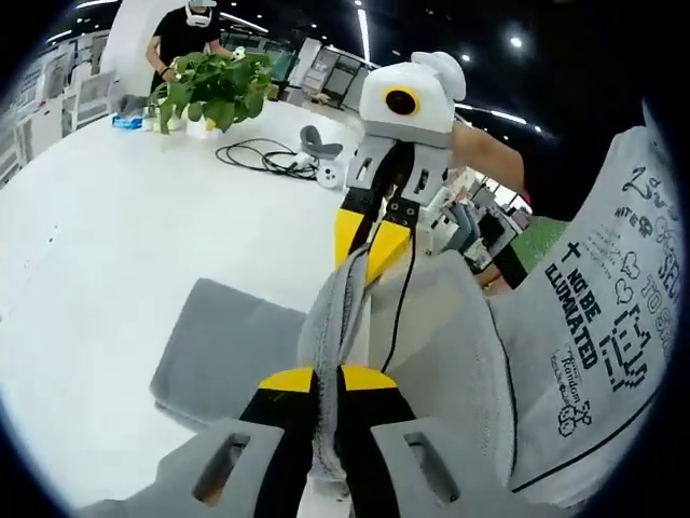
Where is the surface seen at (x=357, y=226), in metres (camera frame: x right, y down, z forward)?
(0.014, -0.026, 0.160)

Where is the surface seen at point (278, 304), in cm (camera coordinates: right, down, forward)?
(-8.3, 6.0, 31.6)

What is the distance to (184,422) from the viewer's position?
0.155m

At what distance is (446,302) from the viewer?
1.057ft

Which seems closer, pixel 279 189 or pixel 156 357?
pixel 156 357

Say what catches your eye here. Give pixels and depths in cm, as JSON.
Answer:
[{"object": "towel", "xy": [232, 345], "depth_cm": 24.5}]

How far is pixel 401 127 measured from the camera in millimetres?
157

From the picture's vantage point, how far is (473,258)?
271.0cm

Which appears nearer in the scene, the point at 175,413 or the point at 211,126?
the point at 175,413

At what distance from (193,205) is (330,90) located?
646.1 centimetres

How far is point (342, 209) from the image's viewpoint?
167mm

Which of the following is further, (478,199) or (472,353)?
(478,199)

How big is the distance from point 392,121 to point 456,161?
110 millimetres

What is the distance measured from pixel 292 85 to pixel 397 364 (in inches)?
129.13

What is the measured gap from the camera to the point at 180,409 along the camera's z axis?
162mm

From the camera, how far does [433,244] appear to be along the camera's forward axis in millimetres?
2487

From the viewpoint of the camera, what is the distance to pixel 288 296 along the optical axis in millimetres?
333

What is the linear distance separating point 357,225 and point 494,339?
0.251 meters
